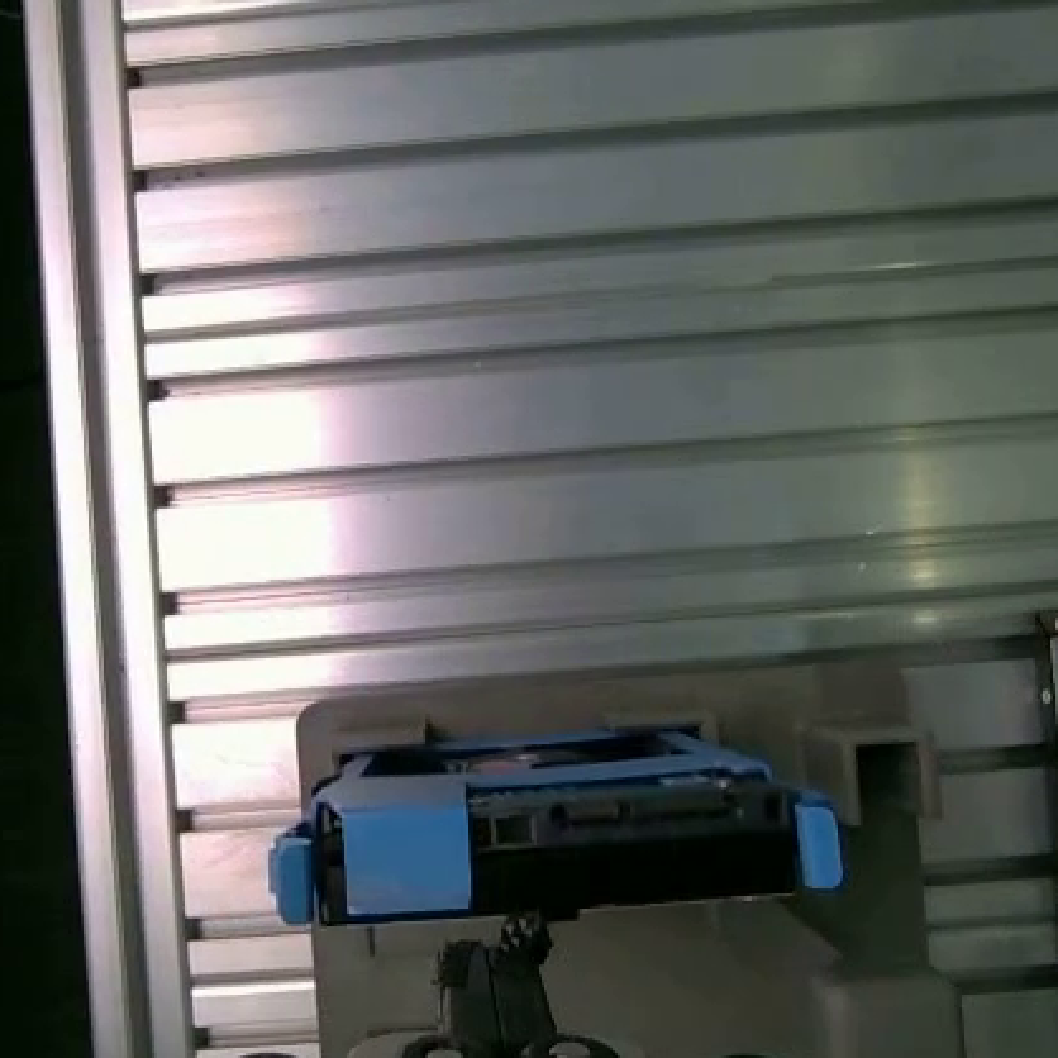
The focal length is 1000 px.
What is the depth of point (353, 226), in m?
0.369
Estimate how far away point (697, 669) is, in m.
0.363
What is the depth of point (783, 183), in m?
0.365
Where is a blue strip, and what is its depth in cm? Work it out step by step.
Position in the image: (813, 816)
Endpoints: (814, 799), (823, 890)
Apparent size = sqrt((823 - 814)^2 + (890 - 799)^2) = 91 px
True size: about 1.8 cm
Distance = focal length * true size / apparent size = 1000 * 1.8 / 91 = 19.8 cm
